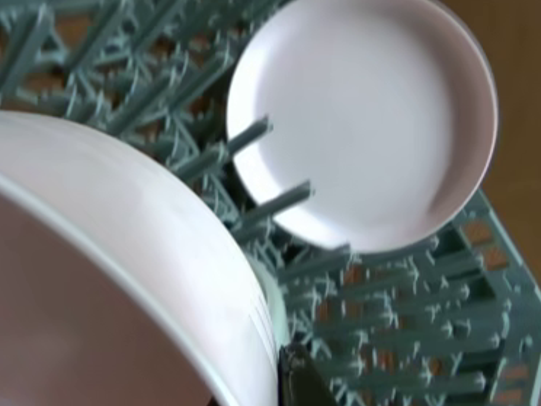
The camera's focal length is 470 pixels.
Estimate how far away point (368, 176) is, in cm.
36.0
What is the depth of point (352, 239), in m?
0.35
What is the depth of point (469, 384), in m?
0.44
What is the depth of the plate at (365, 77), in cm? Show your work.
Real span ≈ 18.4 cm
Edges: (227, 117), (496, 117)
Span in the image = 496 − 227 = 269 px
Depth = focal length × real span / span in the image = 470 × 18.4 / 269 = 32.1 cm
